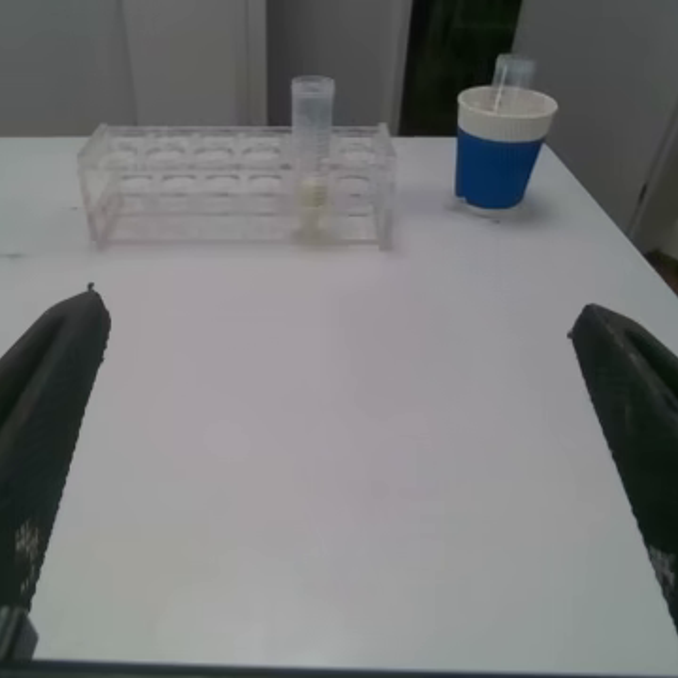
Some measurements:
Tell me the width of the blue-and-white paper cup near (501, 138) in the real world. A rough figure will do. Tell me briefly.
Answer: Something like 62 millimetres.
